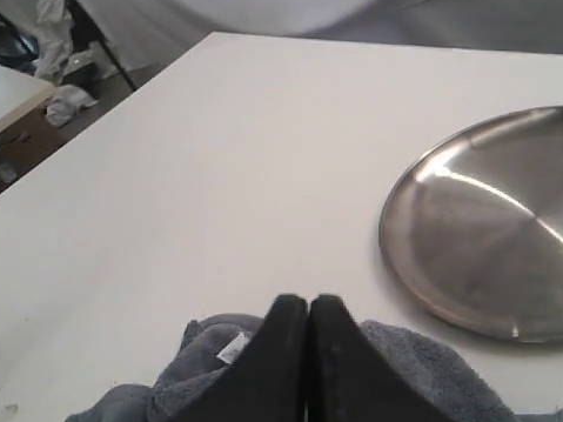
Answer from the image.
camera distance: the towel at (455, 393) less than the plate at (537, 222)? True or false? true
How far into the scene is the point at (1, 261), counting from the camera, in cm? Somewhere near 80.4 cm.
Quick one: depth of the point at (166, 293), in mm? 611 mm from the camera.
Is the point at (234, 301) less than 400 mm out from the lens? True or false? false
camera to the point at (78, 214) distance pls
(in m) Looks like 0.815 m.
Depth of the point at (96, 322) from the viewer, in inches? Roughly 24.6 in from the viewpoint.
